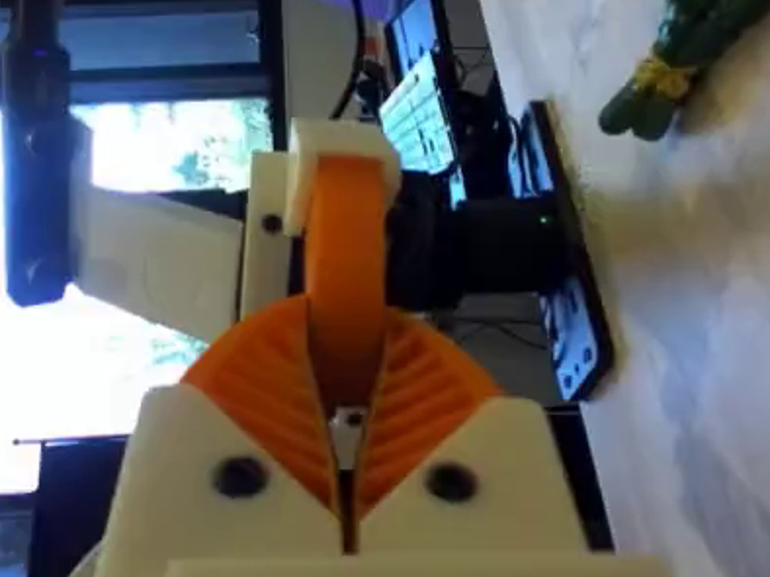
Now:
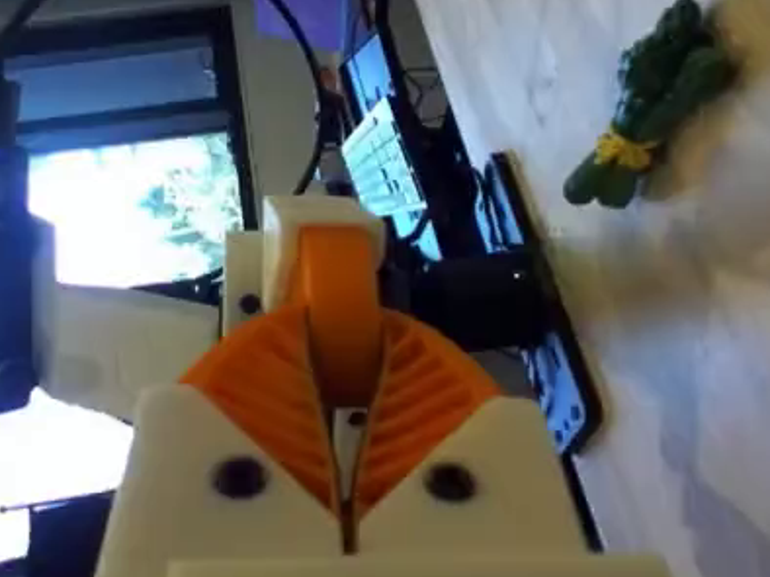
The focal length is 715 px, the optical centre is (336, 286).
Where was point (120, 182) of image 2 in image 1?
[156, 141]
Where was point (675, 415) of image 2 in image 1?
[686, 351]
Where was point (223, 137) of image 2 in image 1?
[262, 104]
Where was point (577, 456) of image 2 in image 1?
[584, 402]
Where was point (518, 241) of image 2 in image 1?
[548, 187]
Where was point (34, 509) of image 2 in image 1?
[46, 445]
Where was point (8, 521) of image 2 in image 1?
[21, 453]
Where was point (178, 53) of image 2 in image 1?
[224, 15]
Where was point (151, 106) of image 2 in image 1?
[193, 65]
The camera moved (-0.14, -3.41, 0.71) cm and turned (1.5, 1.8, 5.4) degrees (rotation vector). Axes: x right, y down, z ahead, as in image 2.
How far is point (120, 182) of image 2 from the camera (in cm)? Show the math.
Same point in image 1: (156, 141)
Lens distortion: small
Without the rotation = (156, 141) rotated by (-1.5, -1.8, -5.4) degrees = (121, 178)
Parallax in y = 178 − 182 = -4 px, too small to triangulate
Estimated depth ≈ 311.1 cm
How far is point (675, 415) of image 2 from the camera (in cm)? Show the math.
Same point in image 1: (686, 351)
Lens distortion: small
Without the rotation = (686, 351) rotated by (-1.5, -1.8, -5.4) degrees = (665, 337)
Parallax in y = 337 − 415 = -78 px
Pixels from centre = 337 − 286 = 51 px
Depth = (focal length × move down − pixels from centre × move ahead) / parallax = (715 × (-3.41) − 51 × 0.71) / (-78) = (-2438.15 − 36.21) / (-78) = -2474.36 / (-78) = 31.7 cm
